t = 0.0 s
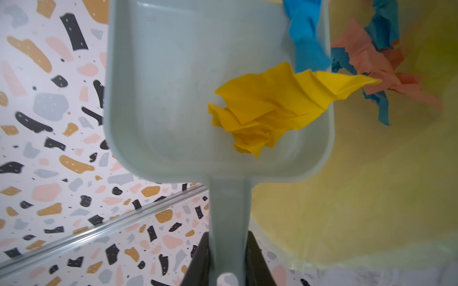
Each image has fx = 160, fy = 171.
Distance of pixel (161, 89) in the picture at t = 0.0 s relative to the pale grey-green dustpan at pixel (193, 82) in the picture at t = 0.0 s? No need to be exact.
I get 21 mm.

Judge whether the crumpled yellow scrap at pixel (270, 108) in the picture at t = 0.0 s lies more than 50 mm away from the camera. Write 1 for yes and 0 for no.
1

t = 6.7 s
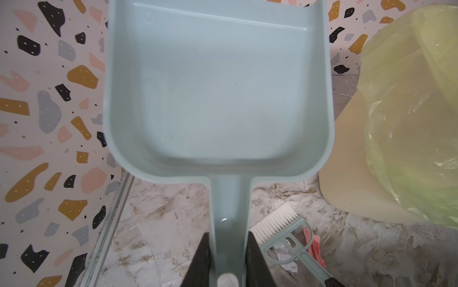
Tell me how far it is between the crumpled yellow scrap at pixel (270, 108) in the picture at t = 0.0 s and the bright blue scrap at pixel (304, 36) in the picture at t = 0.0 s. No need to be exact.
It comes to 54 mm.

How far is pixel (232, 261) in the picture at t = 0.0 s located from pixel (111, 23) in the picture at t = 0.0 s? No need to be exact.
Roughly 131 mm.

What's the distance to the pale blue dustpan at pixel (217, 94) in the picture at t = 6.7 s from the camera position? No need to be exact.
It's roughly 107 mm from the lens.

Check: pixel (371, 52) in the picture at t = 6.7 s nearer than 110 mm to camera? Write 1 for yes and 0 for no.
0

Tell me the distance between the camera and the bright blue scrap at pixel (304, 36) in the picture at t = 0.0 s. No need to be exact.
Maybe 113 mm.

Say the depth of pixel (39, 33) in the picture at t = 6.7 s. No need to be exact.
Maybe 262 mm.

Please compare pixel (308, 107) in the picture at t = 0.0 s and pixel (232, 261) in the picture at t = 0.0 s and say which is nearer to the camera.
pixel (232, 261) in the picture at t = 0.0 s

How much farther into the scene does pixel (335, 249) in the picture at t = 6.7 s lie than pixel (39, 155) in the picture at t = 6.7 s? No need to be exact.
Looks like 46 mm.

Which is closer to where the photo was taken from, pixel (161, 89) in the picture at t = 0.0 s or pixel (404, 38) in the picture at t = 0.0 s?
The nearer one is pixel (161, 89) in the picture at t = 0.0 s.

